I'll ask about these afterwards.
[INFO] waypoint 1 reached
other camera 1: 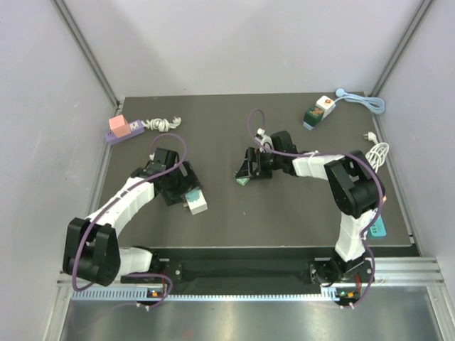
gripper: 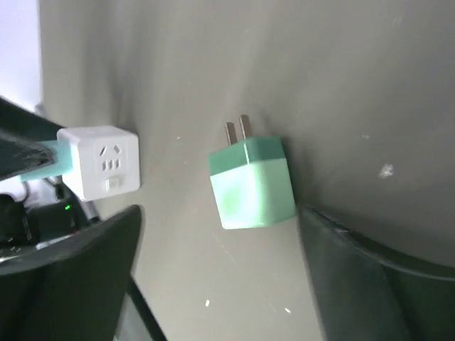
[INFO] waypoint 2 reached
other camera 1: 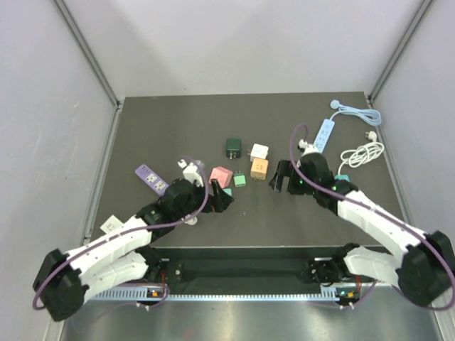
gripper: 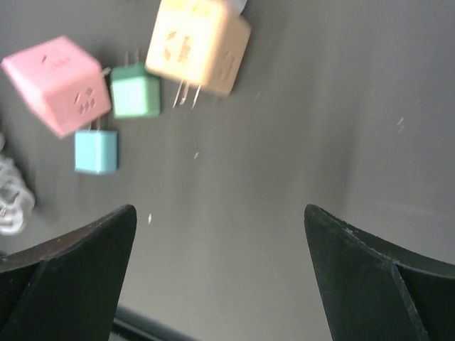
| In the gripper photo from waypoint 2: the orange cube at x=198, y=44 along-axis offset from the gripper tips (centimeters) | 11 |
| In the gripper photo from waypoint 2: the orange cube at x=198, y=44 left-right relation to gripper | left |
